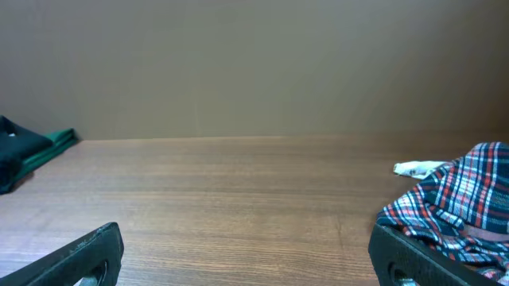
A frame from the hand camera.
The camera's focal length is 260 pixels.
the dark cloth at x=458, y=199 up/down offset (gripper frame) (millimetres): down: 130
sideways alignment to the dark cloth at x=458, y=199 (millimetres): right: 262
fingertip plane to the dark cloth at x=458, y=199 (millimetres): 197
